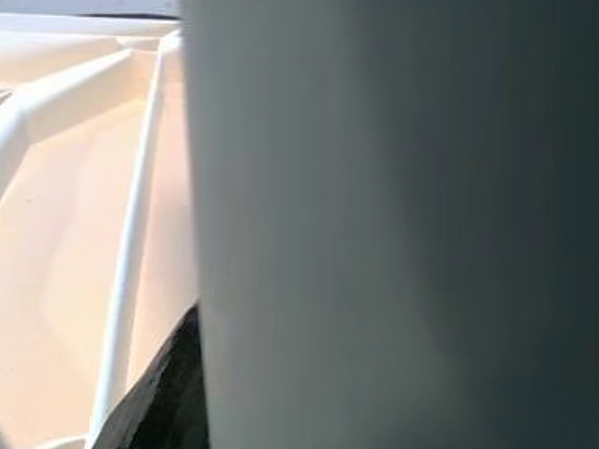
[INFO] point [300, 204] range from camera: 62 millimetres
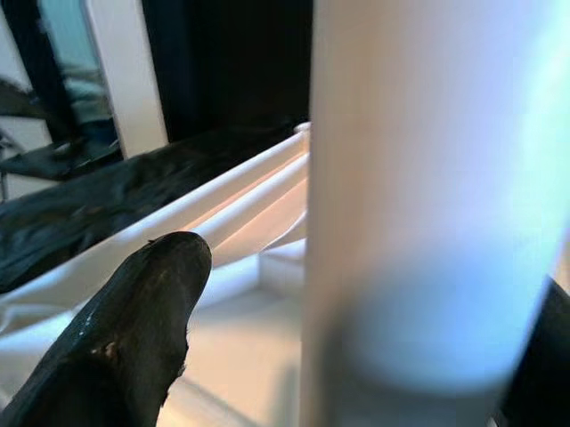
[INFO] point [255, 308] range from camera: 225 millimetres
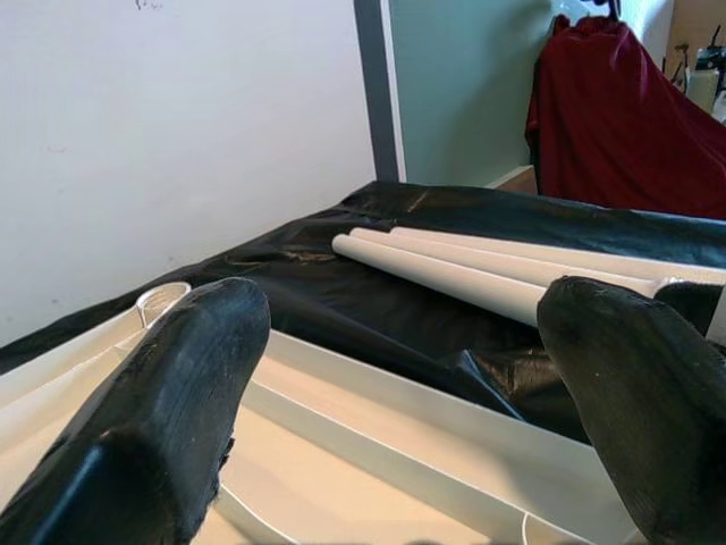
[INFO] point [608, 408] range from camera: 78 millimetres
